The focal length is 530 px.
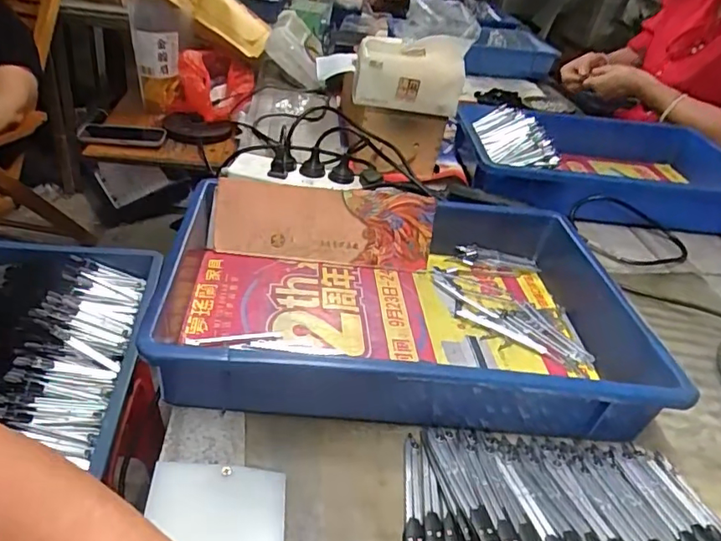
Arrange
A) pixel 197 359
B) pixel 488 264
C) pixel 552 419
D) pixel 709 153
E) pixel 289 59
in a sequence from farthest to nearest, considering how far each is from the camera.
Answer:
pixel 289 59 → pixel 709 153 → pixel 488 264 → pixel 552 419 → pixel 197 359

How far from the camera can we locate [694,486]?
0.449m

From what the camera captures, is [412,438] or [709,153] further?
[709,153]

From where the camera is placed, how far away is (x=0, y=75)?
37.27 inches

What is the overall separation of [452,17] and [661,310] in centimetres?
89.1

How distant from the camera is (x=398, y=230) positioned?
600 mm

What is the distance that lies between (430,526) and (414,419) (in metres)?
0.089

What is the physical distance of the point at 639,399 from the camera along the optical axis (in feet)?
1.404

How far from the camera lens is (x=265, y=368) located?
1.250 ft

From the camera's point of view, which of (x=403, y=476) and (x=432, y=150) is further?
(x=432, y=150)

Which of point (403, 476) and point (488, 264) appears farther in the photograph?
point (488, 264)

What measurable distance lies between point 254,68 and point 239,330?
791 mm

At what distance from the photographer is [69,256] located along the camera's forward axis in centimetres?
67.5

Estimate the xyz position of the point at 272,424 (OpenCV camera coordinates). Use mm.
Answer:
(-71, 124, 422)

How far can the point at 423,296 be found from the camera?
594mm

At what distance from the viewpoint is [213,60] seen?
1.017 metres

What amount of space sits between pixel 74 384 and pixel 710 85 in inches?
46.57

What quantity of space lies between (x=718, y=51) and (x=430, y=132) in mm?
622

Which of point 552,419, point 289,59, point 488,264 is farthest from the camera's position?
point 289,59

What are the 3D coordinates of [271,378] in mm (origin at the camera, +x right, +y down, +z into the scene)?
(-66, 80, 389)

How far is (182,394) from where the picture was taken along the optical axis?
1.318ft

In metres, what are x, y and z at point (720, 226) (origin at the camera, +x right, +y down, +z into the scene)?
(0.493, -0.061, 0.791)

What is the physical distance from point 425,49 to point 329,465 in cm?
56.5
